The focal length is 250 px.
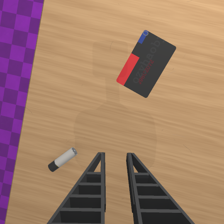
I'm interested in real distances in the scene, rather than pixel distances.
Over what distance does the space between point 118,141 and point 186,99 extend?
0.122 metres

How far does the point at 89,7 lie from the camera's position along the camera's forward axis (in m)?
0.362

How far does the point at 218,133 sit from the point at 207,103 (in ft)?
0.160

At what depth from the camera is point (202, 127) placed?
38.0 centimetres

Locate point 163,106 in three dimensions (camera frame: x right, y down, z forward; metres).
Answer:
(0.077, -0.009, 0.378)

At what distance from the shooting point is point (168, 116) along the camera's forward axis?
38.0cm

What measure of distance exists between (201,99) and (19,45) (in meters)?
0.822

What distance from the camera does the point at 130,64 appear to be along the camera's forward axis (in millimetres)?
370

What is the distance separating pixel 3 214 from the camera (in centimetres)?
108.9

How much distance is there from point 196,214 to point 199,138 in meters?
0.125

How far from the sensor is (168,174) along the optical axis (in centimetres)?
39.4

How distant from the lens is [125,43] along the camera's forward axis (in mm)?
367

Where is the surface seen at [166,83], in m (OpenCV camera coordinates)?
(0.081, -0.042, 0.373)

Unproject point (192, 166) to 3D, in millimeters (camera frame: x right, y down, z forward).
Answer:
(125, 84, 390)

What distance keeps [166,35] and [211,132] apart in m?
0.161

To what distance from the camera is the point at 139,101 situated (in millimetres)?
379

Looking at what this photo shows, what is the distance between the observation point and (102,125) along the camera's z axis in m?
0.387
